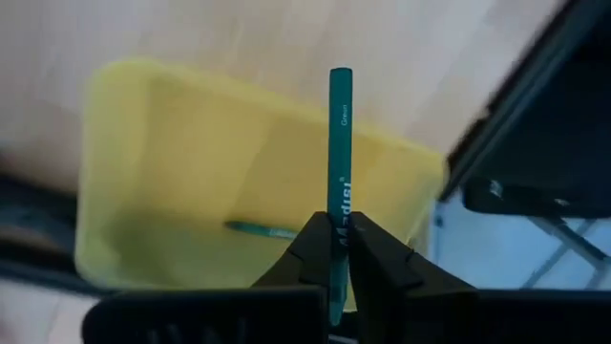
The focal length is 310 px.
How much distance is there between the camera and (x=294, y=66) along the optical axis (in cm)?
20.1

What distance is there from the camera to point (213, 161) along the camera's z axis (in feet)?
0.724

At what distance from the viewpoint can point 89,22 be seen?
0.170 metres

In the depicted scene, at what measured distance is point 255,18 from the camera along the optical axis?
0.606ft

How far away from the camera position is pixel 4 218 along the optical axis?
18.8 cm

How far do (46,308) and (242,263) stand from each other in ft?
0.559

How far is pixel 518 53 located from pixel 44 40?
30.8cm

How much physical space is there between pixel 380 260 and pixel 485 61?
0.218 meters

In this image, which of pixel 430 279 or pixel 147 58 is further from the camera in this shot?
pixel 147 58

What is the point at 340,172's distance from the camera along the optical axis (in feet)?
0.320

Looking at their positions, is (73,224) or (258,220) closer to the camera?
(73,224)

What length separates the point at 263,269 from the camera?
23.5 cm

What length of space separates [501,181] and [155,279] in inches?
11.25

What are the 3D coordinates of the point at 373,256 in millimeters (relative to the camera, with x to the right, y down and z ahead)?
(15, 19, 71)

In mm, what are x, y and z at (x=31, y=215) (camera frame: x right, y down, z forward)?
(-172, 25, 190)

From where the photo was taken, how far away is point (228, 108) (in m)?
0.206

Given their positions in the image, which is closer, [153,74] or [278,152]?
[153,74]

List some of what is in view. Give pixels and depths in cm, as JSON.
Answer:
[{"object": "thin green stick", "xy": [340, 142], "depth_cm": 9.7}]
